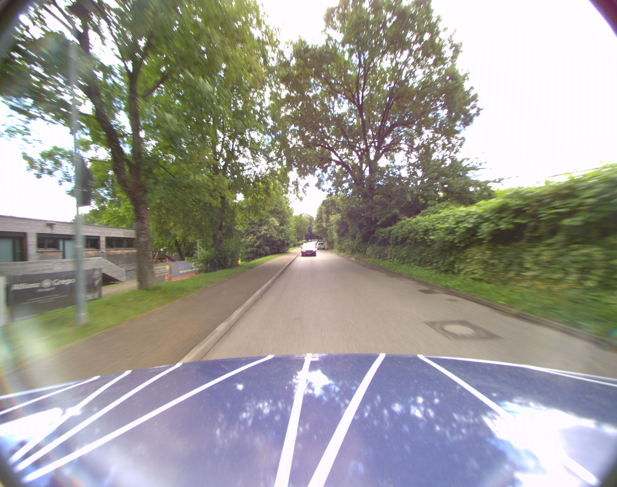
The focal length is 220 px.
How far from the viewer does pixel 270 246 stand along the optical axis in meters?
27.6

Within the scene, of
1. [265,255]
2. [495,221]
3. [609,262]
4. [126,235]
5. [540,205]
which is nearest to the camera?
[609,262]

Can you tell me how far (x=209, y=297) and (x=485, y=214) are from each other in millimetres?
8254

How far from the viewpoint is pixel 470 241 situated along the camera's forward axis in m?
6.77

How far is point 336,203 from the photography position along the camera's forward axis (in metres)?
25.4

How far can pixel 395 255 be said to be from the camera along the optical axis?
12.2 m

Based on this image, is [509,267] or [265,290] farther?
[265,290]

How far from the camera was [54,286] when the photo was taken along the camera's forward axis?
9355 millimetres

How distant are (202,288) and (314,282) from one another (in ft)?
14.4

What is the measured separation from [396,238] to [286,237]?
20.3 m

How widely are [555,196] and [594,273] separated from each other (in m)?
1.66

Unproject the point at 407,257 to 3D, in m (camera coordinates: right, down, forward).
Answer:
(4.81, 0.57, 10.68)

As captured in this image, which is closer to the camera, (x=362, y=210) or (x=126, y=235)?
(x=362, y=210)

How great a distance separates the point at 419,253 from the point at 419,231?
98 centimetres

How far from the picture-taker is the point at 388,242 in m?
14.3

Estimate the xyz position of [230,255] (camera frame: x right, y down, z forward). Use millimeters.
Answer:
(-4787, 545, 13017)

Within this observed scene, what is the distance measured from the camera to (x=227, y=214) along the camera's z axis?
638 inches

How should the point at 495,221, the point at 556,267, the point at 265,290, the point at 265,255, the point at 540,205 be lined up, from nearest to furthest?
the point at 556,267 < the point at 540,205 < the point at 495,221 < the point at 265,290 < the point at 265,255

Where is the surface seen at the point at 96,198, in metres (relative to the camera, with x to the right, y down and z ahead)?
(-9.77, -2.15, 9.92)

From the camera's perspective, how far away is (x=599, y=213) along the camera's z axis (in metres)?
3.61

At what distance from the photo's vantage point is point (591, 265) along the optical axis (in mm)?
3776

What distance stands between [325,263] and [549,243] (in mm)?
13943
